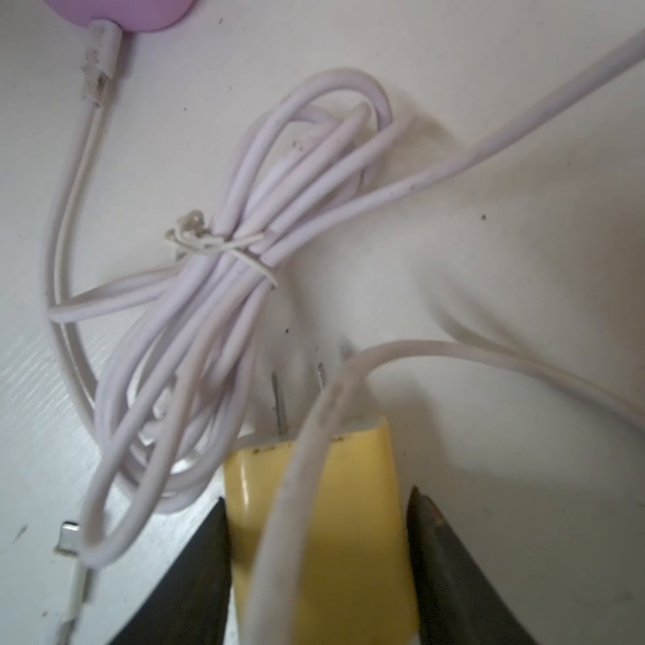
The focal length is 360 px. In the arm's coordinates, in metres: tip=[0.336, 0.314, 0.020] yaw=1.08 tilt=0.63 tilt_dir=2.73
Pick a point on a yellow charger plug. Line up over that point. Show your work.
Yellow charger plug: pixel (356, 491)
Where the gripper would land: (319, 522)
Gap right in the picture ~ 0.010 m
Gap up in the picture ~ 0.012 m
Picture right, in the arm's axes = (cos(yaw), sin(yaw)) = (cos(1.08), sin(1.08)) = (0.471, 0.882)
Picture up, in the arm's axes = (-sin(yaw), cos(yaw)) = (-0.882, 0.471)
Move = gap right * picture right + gap up * picture up = 0.010 * (0.471, 0.882) + 0.012 * (-0.882, 0.471) = (-0.006, 0.014) m
Target = tip + move = (0.336, 0.314) + (-0.006, 0.014) = (0.330, 0.328) m
Distance to move = sqrt((-0.006)**2 + 0.014**2) = 0.015 m
Lined up to begin with (within 0.02 m)? 0.015 < 0.02, so yes
